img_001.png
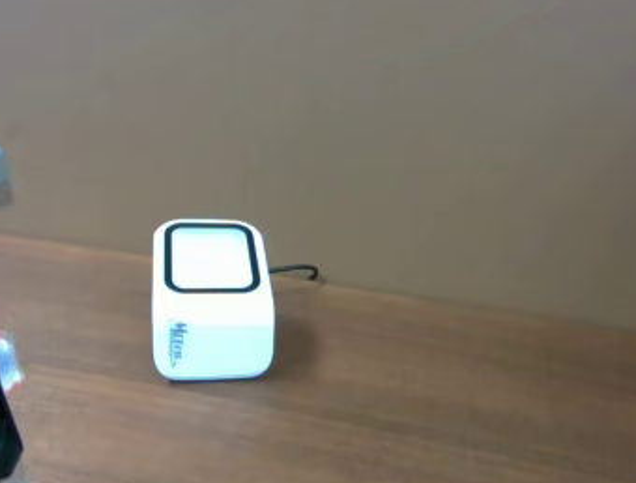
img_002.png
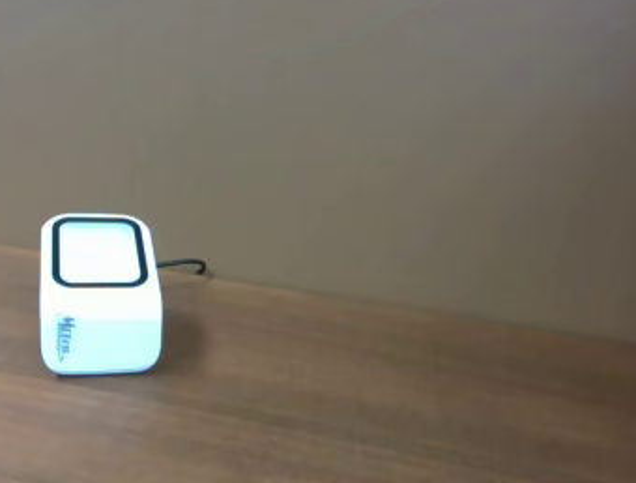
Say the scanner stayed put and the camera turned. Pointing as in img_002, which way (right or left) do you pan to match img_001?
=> left
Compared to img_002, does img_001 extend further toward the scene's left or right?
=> left
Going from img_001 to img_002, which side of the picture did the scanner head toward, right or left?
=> left
